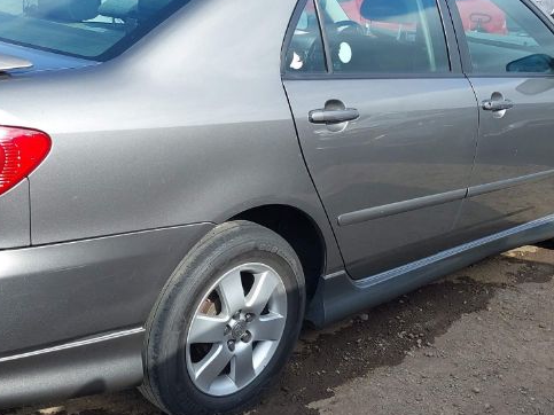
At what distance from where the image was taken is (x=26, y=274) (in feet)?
6.24

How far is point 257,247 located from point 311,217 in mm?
266

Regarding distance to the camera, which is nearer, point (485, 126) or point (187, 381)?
point (187, 381)

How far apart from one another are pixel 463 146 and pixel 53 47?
175 cm

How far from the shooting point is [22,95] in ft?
6.22

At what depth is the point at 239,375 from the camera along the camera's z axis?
8.54 ft

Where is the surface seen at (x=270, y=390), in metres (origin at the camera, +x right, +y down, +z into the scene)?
(-0.03, 0.70, 2.87)

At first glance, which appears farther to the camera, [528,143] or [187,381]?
[528,143]

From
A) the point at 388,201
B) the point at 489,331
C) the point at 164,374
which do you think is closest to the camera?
the point at 164,374

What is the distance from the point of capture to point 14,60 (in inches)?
77.5

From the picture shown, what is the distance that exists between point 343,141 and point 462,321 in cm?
140

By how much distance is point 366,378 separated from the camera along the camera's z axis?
9.95ft

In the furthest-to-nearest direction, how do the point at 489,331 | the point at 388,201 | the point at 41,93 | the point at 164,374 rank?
1. the point at 489,331
2. the point at 388,201
3. the point at 164,374
4. the point at 41,93

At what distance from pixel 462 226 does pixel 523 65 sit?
2.78 ft

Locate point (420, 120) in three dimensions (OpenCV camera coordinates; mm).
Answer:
(549, -334, 2945)

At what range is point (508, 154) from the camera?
3.50 meters

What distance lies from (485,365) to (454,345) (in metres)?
0.17

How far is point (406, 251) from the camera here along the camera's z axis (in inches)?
125

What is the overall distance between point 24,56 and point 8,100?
0.39 metres

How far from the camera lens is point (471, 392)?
3.03 m

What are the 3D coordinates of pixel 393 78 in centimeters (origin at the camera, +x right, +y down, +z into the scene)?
(44, -49, 290)

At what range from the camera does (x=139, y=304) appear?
219cm

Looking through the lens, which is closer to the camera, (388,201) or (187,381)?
(187,381)
